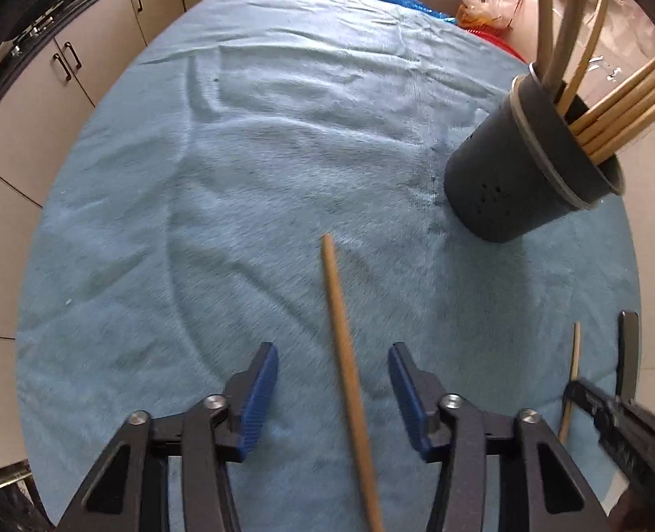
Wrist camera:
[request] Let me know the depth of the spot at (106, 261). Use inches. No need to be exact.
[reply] The spot at (106, 261) sits about 5 in away.
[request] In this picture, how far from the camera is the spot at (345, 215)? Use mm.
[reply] It's roughly 150 mm from the lens.
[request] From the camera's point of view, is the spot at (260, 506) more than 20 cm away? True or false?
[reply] False
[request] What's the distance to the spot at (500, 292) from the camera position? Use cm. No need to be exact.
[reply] About 15 cm.
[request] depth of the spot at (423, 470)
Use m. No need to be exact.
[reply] The camera is 0.12 m from the spot at (423, 470).
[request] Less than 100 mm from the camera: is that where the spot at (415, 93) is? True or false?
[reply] False
